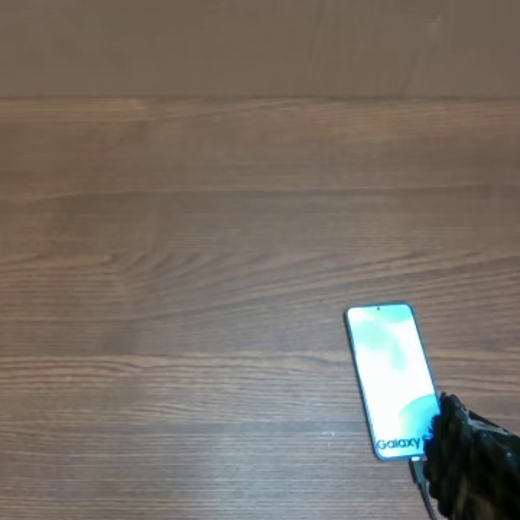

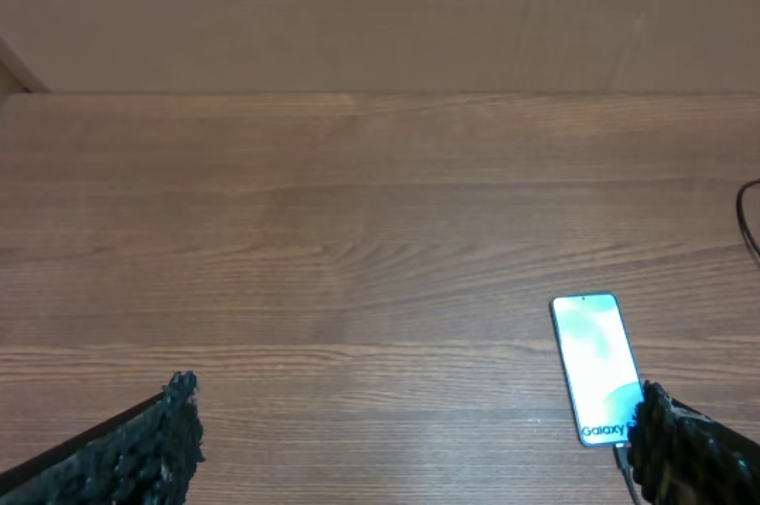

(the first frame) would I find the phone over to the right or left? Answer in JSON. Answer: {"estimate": "right"}
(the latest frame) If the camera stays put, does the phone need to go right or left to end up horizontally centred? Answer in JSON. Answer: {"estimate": "left"}
